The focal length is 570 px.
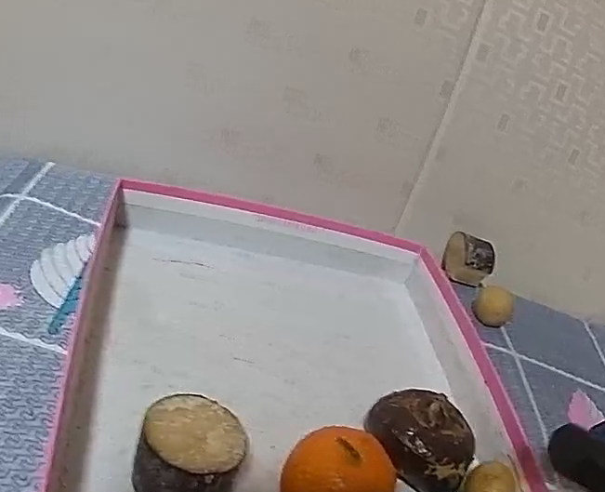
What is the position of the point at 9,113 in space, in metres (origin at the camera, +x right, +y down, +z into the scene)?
(-0.193, -0.098, 0.347)

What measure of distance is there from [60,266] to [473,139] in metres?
0.274

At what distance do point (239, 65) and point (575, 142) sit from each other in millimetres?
238

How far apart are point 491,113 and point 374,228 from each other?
0.384 feet

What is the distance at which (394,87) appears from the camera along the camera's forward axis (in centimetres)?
35.7

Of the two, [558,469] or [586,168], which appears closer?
[558,469]

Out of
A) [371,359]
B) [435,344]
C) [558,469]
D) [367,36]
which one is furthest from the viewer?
[367,36]

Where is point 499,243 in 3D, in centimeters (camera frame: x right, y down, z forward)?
(14.9, -0.6, 41.2)

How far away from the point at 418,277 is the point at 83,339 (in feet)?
0.687

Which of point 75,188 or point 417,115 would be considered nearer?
point 75,188

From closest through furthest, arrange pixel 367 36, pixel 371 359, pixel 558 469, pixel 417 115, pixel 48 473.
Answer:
pixel 48 473, pixel 558 469, pixel 371 359, pixel 367 36, pixel 417 115

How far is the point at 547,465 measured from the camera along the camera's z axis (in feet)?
0.877

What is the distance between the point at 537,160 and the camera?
38.2 centimetres

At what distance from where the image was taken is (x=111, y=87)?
346mm

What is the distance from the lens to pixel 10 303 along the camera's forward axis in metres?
0.231

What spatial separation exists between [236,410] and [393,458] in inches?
2.65

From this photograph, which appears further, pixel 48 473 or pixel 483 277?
pixel 483 277

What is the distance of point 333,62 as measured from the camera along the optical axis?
34.8cm

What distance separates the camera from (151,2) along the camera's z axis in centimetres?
32.2

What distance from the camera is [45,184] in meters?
0.325

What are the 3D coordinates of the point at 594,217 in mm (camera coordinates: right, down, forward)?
(228, -30, 402)

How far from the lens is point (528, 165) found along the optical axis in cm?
38.3

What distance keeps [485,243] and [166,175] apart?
225 mm
